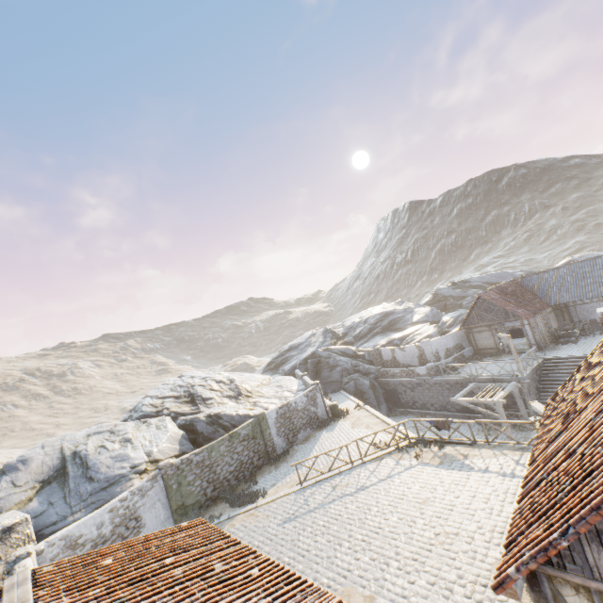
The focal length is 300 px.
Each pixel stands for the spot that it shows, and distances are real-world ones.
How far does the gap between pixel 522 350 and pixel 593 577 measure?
27.3 m

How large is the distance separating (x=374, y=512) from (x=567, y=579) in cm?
859

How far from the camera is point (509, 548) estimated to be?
545cm

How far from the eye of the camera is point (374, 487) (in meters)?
13.8

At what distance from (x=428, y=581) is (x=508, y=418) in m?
17.5

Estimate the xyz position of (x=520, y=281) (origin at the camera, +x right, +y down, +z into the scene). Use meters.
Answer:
(22.46, -2.08, 30.91)

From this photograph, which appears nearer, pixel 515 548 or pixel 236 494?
pixel 515 548

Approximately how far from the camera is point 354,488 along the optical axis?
1420 cm

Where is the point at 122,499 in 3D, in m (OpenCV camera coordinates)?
(-8.35, 9.28, 14.10)

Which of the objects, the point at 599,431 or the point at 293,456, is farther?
the point at 293,456

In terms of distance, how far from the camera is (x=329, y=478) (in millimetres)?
15805

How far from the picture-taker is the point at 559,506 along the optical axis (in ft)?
15.8

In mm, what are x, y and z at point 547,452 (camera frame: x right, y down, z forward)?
(5596, 3435, 6848)

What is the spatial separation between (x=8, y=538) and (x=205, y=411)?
12351mm

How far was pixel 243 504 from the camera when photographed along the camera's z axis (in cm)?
1570

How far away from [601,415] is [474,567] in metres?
6.35

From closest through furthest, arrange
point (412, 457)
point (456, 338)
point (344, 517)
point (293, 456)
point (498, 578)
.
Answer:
point (498, 578) → point (344, 517) → point (412, 457) → point (293, 456) → point (456, 338)

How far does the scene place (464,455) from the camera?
14.1 m

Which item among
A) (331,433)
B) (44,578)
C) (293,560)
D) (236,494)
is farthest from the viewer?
(331,433)

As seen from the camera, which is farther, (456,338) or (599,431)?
(456,338)

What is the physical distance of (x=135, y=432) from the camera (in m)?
19.3

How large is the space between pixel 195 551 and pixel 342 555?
5.65 metres

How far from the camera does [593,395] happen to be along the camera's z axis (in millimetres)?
6738
